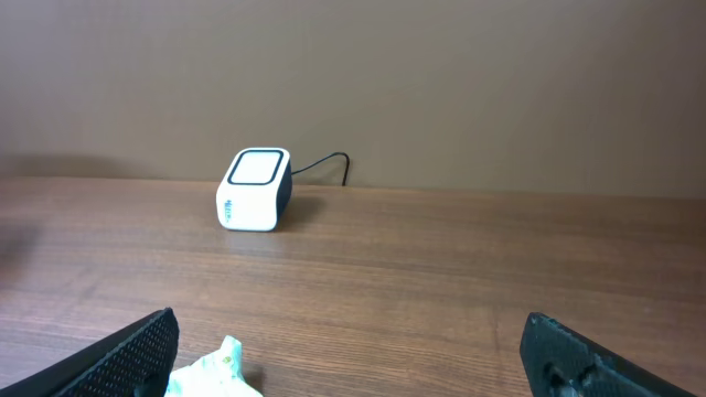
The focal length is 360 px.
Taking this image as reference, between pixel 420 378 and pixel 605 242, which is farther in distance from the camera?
pixel 605 242

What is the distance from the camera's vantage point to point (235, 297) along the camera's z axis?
0.386 m

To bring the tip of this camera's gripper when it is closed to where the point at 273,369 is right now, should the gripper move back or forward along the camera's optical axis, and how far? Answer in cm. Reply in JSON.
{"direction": "forward", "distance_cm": 20.7}

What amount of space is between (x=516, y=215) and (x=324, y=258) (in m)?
0.290

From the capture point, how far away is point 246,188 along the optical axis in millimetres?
499

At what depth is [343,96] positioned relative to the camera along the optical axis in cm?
58.1

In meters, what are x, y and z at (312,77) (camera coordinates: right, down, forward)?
(-0.059, -0.193, 0.577)

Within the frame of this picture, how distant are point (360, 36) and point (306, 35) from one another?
0.277ft

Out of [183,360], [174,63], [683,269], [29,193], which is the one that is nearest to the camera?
[183,360]

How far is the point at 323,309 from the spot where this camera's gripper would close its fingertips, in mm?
283

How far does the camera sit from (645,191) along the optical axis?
55.8 centimetres

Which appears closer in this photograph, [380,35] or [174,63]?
[380,35]

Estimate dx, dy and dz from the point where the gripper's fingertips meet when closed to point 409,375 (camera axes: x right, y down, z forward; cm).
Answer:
(5.0, 11.2, 19.8)

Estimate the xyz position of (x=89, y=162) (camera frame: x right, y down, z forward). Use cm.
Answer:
(-53.7, -7.2, 73.4)

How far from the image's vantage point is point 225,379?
257mm

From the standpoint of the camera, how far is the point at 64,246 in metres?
0.496

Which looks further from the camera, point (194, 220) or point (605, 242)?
point (194, 220)

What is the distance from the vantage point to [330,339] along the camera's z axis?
329 mm

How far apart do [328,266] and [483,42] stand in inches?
15.10

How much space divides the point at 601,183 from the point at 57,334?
73.8cm

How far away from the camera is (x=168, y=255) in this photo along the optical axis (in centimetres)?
46.5

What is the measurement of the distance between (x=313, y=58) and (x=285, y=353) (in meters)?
0.434

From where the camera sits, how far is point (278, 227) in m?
0.518

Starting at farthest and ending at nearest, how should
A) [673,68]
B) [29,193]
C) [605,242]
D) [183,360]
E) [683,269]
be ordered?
[29,193] > [673,68] > [605,242] > [683,269] > [183,360]

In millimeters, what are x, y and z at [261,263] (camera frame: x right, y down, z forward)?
(-108, 81, 441)

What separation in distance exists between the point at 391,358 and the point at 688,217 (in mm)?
493

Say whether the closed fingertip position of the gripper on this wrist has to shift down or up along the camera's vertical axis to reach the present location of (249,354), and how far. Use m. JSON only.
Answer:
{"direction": "down", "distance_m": 0.105}
